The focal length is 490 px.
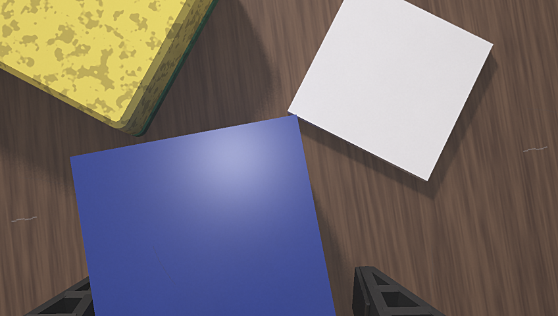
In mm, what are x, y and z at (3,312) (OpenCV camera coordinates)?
(-102, 57, 183)

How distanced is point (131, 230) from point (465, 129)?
130 millimetres

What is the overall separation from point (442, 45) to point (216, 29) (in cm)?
8.7

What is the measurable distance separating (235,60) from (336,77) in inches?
1.56

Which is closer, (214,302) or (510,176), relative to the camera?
(214,302)

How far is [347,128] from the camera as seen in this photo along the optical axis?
18.5cm

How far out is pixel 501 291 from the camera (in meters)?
0.18

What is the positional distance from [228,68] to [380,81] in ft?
0.19

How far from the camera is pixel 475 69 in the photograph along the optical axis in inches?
7.35

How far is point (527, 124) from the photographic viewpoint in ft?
0.62

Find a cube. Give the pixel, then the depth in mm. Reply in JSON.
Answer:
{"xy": [204, 225], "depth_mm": 126}

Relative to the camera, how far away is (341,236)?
0.19 m

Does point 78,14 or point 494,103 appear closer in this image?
point 78,14

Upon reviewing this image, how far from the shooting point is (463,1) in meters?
0.19

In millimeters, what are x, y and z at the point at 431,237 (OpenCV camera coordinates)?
(58, 30, 186)

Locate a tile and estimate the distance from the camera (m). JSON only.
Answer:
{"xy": [391, 81], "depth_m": 0.186}

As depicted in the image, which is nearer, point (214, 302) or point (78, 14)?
point (214, 302)

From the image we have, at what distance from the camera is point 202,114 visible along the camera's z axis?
0.19 meters

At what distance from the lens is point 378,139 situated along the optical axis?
0.605 ft
